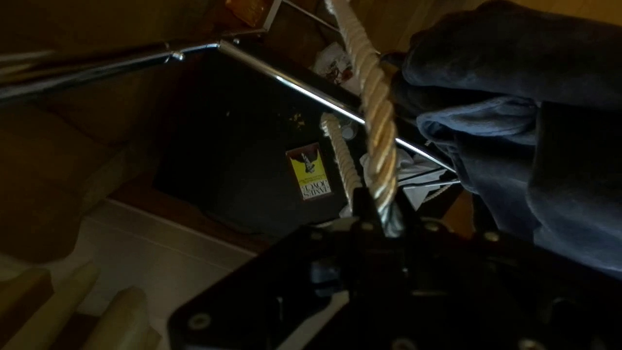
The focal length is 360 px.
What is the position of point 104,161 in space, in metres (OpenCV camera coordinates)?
(-0.611, -0.043, 1.042)

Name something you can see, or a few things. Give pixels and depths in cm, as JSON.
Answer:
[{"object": "book", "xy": [309, 172], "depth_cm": 115.7}]

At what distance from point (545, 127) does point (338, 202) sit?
2.947 feet

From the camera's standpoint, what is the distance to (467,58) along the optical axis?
0.41 m

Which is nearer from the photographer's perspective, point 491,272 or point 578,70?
point 491,272

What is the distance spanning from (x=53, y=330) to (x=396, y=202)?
2.976ft

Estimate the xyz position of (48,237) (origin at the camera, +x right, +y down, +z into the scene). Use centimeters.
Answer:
(-67.9, 15.9, 91.4)

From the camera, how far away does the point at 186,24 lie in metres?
1.08

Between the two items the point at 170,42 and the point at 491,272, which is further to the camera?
the point at 170,42

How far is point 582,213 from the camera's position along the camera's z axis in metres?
0.27

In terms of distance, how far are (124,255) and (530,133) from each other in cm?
135.3

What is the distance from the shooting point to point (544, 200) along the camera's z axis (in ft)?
0.98

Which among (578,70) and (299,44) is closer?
(578,70)

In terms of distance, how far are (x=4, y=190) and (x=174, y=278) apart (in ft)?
2.18

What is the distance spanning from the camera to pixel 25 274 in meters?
0.86

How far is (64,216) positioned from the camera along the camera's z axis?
929 millimetres

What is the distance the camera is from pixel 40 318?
76.8 cm

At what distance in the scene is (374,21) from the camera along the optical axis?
1421mm
